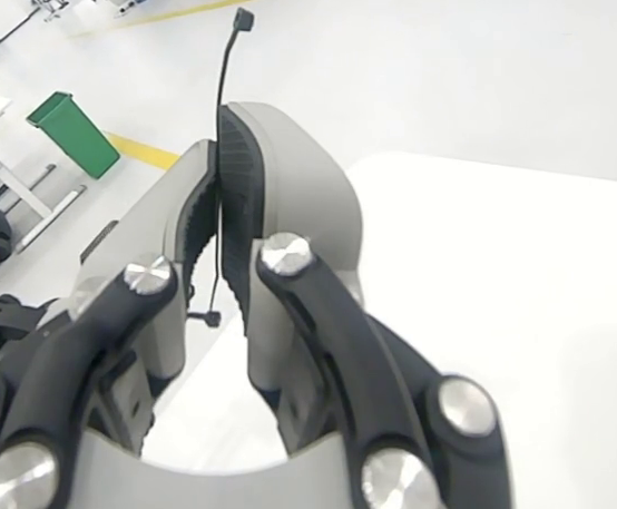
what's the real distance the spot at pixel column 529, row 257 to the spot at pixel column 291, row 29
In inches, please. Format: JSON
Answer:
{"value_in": 96.7}
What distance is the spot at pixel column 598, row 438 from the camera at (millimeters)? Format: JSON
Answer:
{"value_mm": 338}
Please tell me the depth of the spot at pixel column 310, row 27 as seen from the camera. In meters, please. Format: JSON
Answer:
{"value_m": 2.435}
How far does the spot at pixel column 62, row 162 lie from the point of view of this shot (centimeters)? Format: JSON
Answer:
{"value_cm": 292.5}
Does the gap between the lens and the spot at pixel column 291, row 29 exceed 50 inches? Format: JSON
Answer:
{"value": true}
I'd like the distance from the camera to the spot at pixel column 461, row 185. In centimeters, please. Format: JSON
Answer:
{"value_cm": 48.8}
